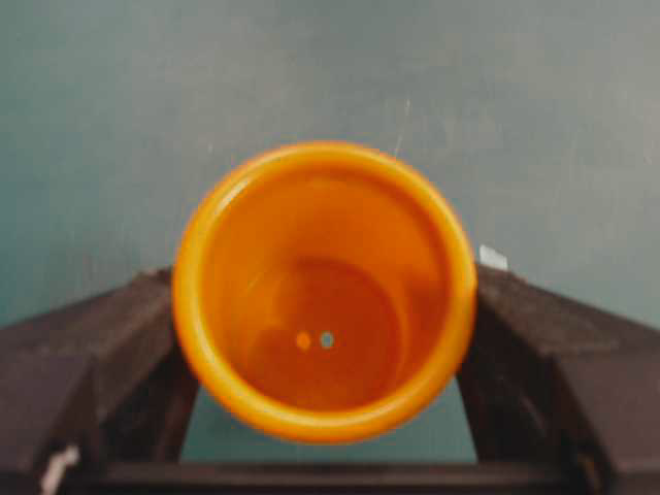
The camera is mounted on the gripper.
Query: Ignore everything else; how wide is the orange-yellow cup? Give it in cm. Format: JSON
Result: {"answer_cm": 5.5}
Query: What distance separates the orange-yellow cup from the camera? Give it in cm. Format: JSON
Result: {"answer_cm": 15.7}
